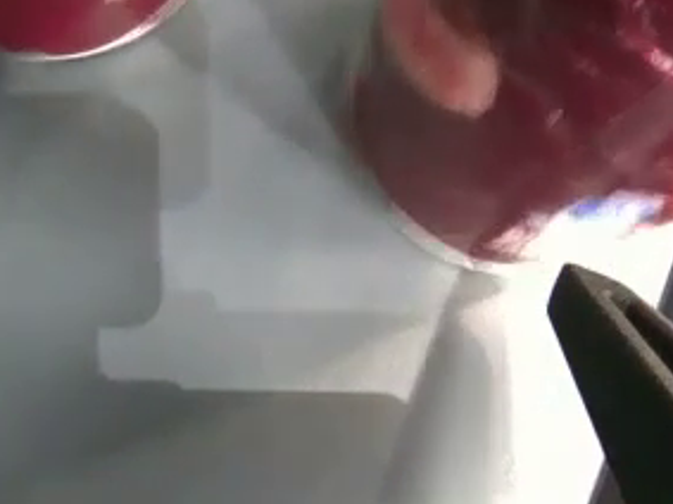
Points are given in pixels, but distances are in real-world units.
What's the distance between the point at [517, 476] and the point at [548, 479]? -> 0.6cm
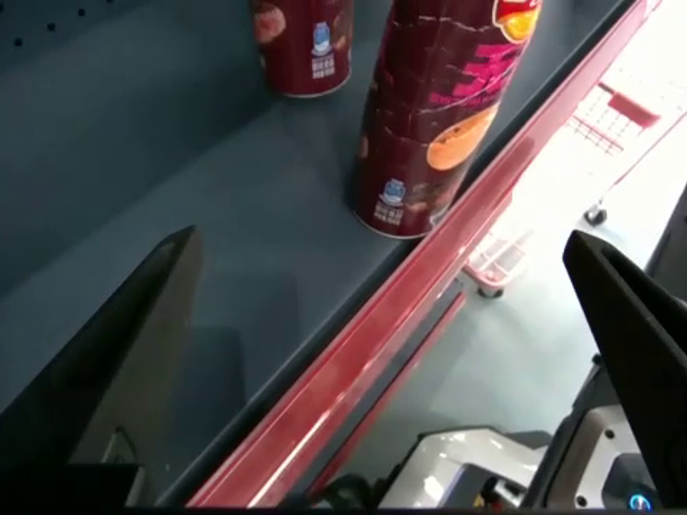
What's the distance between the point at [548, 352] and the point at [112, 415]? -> 148.6cm
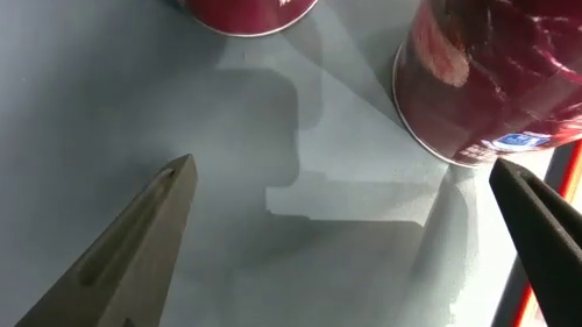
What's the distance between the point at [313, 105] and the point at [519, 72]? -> 8.5cm
